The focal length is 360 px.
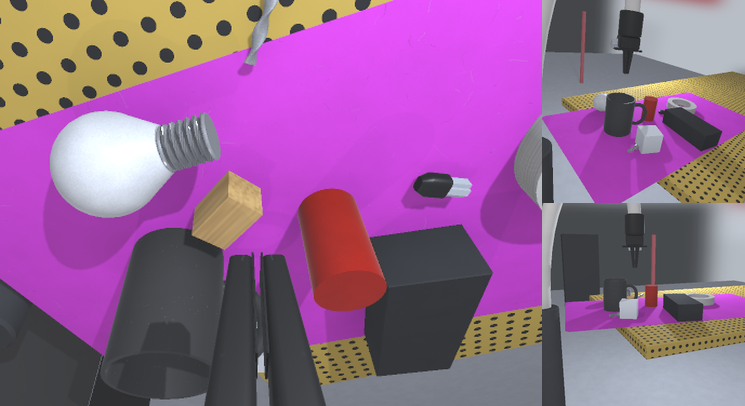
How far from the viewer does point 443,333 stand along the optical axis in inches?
12.27

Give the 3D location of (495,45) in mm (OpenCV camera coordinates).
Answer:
(116, -82, 193)

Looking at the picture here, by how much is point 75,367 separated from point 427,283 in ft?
2.029

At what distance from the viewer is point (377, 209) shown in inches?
10.64

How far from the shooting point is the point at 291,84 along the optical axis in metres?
0.197

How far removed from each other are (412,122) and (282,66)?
88mm

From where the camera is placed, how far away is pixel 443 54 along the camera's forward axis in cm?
19.4

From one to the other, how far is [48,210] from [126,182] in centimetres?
11.8

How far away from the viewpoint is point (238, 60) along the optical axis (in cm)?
18.6

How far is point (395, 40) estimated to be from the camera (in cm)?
18.6

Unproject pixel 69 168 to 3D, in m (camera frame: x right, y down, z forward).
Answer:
(-0.094, -0.016, 0.162)

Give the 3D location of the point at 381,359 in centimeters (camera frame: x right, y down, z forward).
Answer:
(9.9, 14.1, 33.8)

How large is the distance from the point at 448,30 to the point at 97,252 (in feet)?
0.907

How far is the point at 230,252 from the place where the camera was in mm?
292

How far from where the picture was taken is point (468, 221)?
11.34 inches

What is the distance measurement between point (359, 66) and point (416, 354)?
266mm

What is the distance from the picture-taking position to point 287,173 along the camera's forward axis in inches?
9.45
